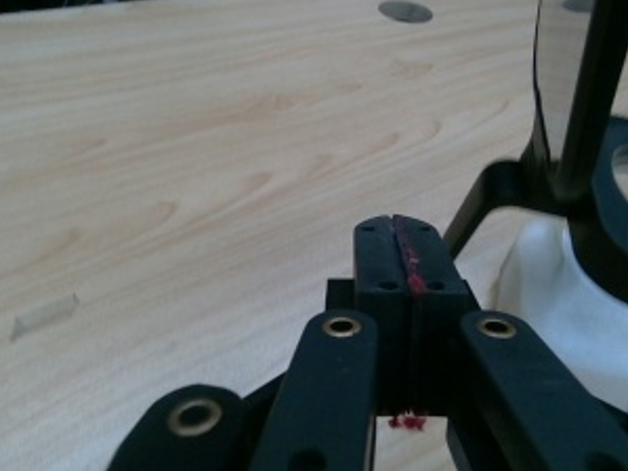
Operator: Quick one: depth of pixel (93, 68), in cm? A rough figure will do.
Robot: 30 cm
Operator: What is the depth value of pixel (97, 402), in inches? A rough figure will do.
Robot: 6 in
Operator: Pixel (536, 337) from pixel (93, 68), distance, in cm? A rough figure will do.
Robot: 31 cm
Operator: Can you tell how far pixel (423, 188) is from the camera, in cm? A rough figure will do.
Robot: 24 cm
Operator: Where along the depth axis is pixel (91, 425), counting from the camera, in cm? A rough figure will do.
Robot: 15 cm
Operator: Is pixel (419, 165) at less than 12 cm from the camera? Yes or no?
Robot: no
